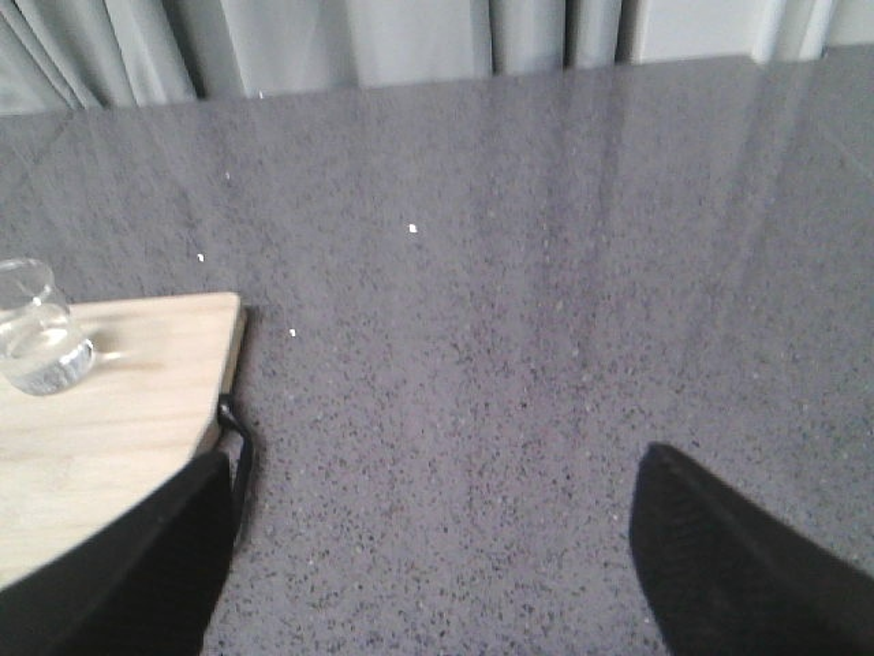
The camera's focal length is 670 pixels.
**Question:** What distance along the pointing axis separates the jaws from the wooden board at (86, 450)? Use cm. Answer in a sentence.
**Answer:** Along the gripper's pointing direction, the wooden board lies ahead of the fingertips by 20.3 centimeters.

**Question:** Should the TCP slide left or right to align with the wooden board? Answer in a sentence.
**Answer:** In the photo, the wooden board is found to the left of the gripper.

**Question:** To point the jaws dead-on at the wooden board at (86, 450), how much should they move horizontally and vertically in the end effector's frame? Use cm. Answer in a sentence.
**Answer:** It's 18.0 centimeters left and 11.6 centimeters down in the gripper's frame.

